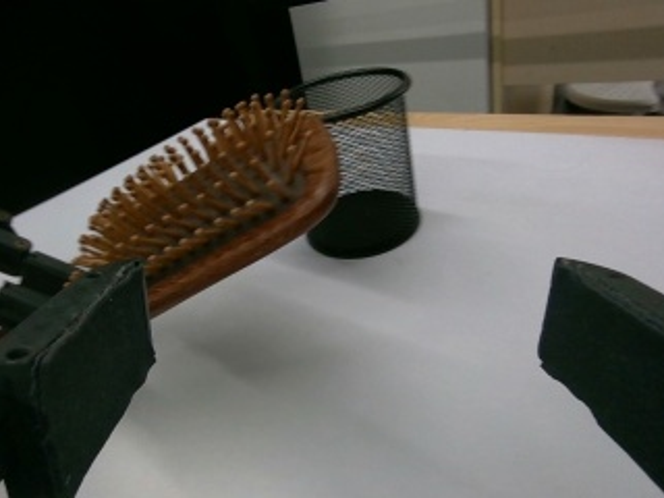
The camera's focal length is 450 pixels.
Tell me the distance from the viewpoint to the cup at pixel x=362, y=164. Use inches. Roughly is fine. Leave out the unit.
10
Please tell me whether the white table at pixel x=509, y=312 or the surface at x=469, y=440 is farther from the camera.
white table at pixel x=509, y=312
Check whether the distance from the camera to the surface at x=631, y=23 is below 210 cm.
yes
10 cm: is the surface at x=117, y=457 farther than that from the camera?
yes
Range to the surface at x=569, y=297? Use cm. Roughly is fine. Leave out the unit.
9
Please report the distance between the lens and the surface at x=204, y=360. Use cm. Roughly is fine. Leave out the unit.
24
